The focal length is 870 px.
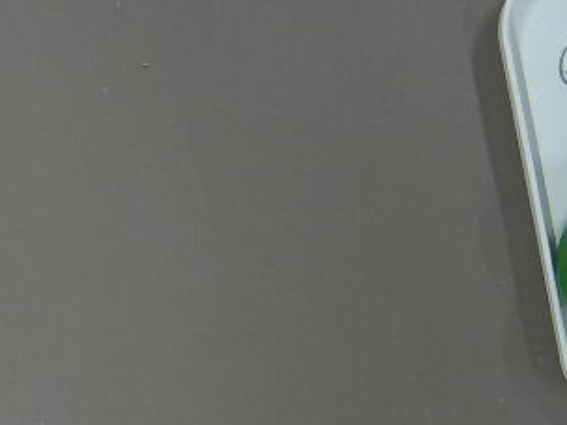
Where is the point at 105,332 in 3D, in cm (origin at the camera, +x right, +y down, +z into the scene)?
(-8.2, 5.6, 39.5)

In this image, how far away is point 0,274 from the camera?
15.23 inches

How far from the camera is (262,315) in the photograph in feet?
1.334

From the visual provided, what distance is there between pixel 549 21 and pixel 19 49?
0.813ft

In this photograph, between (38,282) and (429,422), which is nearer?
(38,282)

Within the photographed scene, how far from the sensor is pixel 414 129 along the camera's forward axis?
418mm

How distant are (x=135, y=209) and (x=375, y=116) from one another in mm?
121

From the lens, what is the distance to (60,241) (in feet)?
1.284

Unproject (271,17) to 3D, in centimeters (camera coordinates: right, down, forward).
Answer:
(-0.6, -9.1, 40.7)

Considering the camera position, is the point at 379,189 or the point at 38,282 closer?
the point at 38,282

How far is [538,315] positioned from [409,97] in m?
0.121

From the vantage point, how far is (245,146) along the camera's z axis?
405 millimetres

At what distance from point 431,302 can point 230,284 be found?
9.6 centimetres

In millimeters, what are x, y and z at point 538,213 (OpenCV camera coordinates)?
(116, 1, 417)

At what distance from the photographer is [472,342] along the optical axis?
1.388 feet

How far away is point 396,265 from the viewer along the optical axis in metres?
0.417

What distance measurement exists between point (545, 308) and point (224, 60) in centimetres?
19.2

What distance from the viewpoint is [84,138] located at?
39.3cm

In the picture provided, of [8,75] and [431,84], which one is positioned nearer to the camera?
[8,75]

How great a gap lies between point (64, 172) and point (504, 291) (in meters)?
0.215

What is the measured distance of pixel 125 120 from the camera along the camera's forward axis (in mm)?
396
